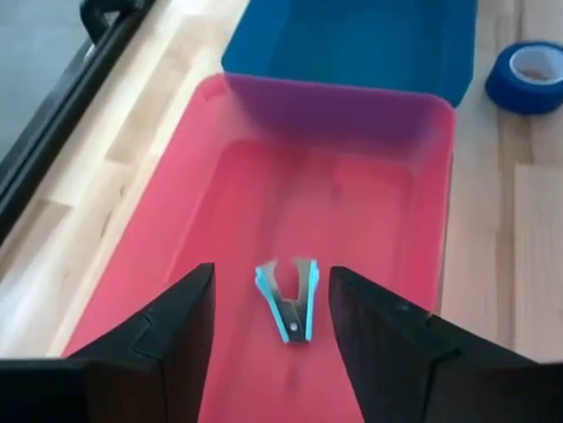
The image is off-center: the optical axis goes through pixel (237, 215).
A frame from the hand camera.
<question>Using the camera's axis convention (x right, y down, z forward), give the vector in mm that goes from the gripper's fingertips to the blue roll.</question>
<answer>(228, -129, 191)</answer>
